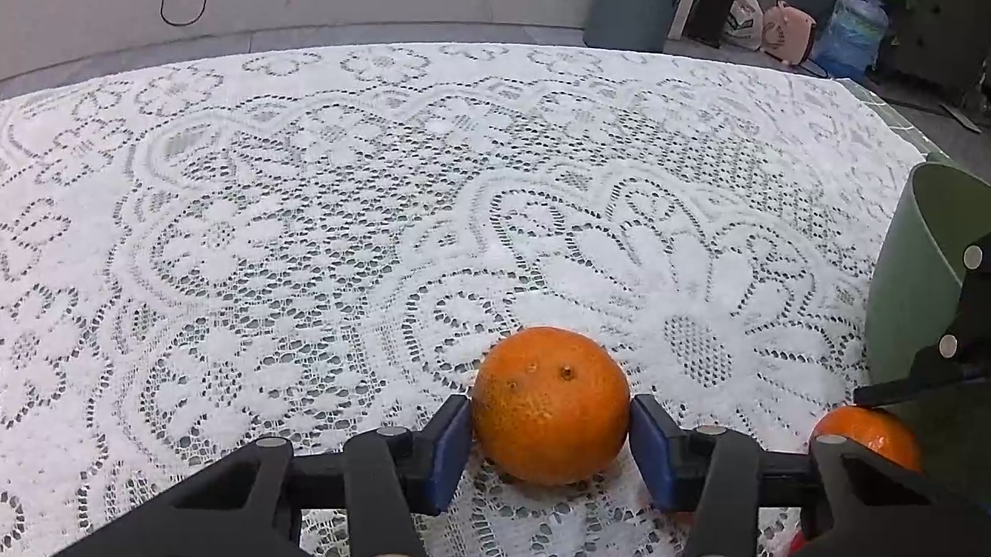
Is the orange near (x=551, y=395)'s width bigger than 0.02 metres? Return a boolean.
True
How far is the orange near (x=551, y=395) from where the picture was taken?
143 millimetres
